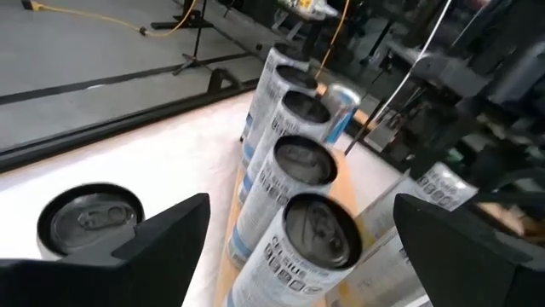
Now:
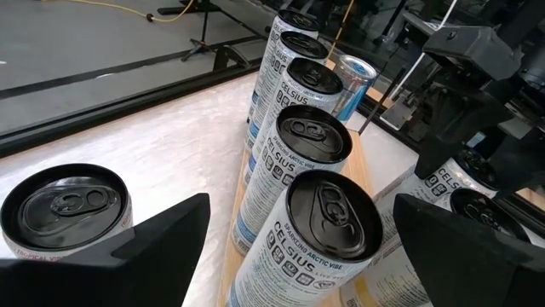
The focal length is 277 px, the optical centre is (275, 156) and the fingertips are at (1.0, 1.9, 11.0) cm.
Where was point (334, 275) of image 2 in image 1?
[321, 282]
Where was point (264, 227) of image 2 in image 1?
[262, 241]
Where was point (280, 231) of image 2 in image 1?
[277, 244]
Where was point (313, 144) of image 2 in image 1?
[305, 169]
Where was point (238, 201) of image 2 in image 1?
[234, 217]
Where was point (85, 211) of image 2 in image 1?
[107, 225]
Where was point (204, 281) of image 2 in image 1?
[199, 292]
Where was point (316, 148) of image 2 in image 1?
[307, 173]
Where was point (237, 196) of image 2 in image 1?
[231, 212]
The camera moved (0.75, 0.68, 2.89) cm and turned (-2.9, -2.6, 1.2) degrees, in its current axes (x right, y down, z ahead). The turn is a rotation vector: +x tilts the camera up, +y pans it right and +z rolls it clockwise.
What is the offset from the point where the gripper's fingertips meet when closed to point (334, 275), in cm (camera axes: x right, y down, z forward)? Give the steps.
Match in image 1: (321, 282)
Lens distortion: small
With the camera's turn undone = (321, 282) rotated by (2.9, 2.6, -1.2) degrees = (335, 265)
Parallax in y = 265 − 275 = -10 px
Pixels from centre = 265 − 156 = 109 px
Depth = (focal length × move down − pixels from centre × move ahead) ÷ parallax = (277 × 0.68 − 109 × 2.89) ÷ (-10) = (188.36 − 315.01) ÷ (-10) = -126.65 ÷ (-10) = 12.7 cm
Right of the camera = (x − centre x) × depth ÷ focal length = (334 − 275) × 12.7 ÷ 277 = 2.7 cm
Down from the camera = (y − centre y) × depth ÷ focal length = (275 − 156) × 12.7 ÷ 277 = 5.5 cm
Offset = (right, down, depth) − fingertips = (2.7, 5.5, 12.7) − (1.0, 1.9, 11.0) = (1.7, 3.6, 1.7) cm
Would closing now pinch that exact spot? no
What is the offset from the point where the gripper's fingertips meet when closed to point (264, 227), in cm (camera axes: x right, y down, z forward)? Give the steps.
Match in image 1: (262, 241)
Lens distortion: small
With the camera's turn undone = (262, 241) rotated by (2.9, 2.6, -1.2) degrees = (276, 226)
Parallax in x = 276 − 264 = 12 px
Pixels from centre = 276 − 275 = 1 px
Depth = (focal length × move right − pixels from centre × move ahead) ÷ parallax = (277 × 0.75 − 1 × 2.89) ÷ 12 = (207.75 − 2.89) ÷ 12 = 204.86 ÷ 12 = 17.1 cm
Right of the camera = (x − centre x) × depth ÷ focal length = (264 − 275) × 17.1 ÷ 277 = -0.7 cm
Down from the camera = (y − centre y) × depth ÷ focal length = (227 − 156) × 17.1 ÷ 277 = 4.4 cm
Offset = (right, down, depth) − fingertips = (-0.7, 4.4, 17.1) − (1.0, 1.9, 11.0) = (-1.7, 2.5, 6.1) cm
Would closing now pinch that exact spot? no
